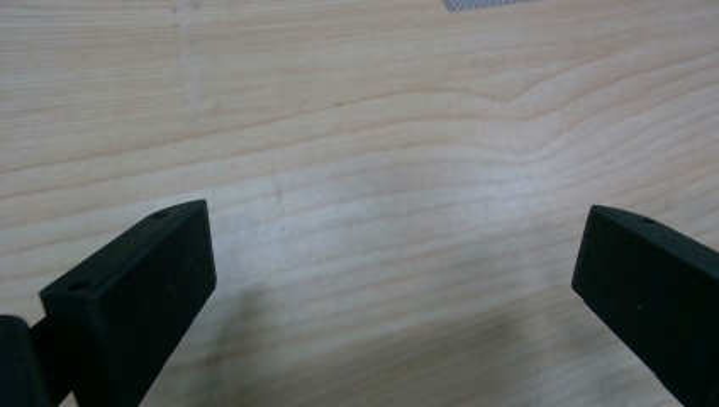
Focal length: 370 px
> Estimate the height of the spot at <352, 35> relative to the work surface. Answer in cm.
0.0 centimeters.
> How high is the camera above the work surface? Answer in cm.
11.0 centimeters.
